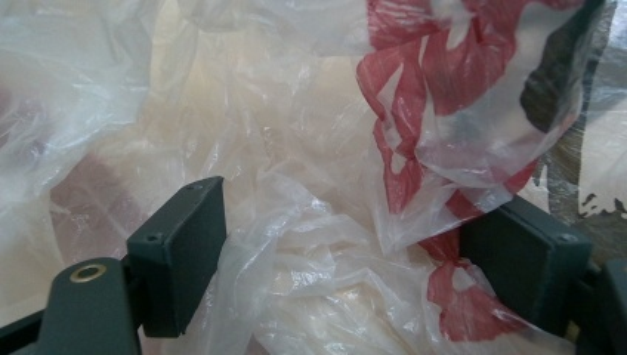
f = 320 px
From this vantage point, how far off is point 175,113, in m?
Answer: Depth: 0.139m.
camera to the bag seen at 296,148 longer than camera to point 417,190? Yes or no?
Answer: yes
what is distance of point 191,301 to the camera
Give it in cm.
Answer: 7.5cm or so.
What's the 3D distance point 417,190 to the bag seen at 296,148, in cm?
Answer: That's roughly 5.8cm.
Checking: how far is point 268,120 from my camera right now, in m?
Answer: I'd estimate 0.131m.
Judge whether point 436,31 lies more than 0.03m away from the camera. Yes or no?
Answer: yes
